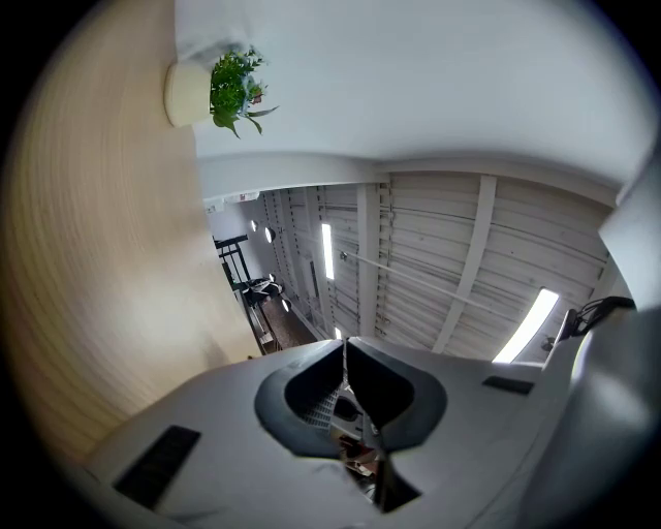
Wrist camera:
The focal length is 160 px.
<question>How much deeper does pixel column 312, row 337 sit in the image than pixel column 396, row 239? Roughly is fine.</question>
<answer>about 239 cm</answer>
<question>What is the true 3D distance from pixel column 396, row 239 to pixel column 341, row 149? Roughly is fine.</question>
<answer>about 169 cm</answer>
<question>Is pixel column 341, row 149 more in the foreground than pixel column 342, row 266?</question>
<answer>yes</answer>
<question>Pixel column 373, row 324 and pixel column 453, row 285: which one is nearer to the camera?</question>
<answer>pixel column 453, row 285</answer>
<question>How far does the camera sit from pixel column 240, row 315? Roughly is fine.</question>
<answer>about 65 cm</answer>
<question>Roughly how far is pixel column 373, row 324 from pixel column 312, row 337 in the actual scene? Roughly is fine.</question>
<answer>about 237 cm</answer>
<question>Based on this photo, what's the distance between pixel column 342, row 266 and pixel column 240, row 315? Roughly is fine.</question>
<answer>about 321 cm</answer>
